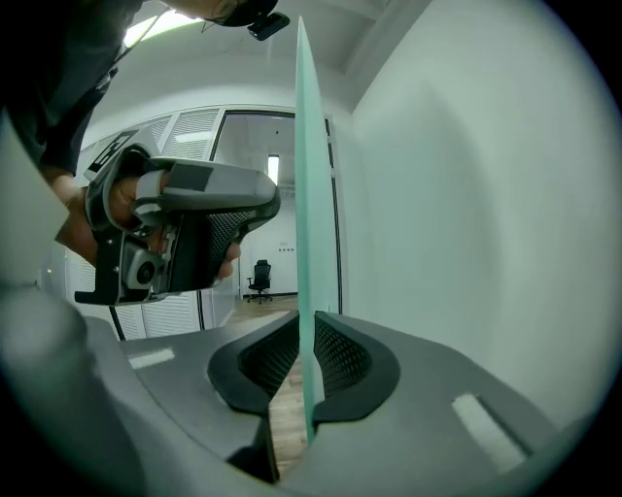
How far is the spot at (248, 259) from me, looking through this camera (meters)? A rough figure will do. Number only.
3.40
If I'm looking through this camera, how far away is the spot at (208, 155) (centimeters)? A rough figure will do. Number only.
71
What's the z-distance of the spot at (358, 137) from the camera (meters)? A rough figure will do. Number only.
0.97
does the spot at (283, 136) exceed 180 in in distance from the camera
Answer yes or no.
No.
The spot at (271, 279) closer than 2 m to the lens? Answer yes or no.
No.
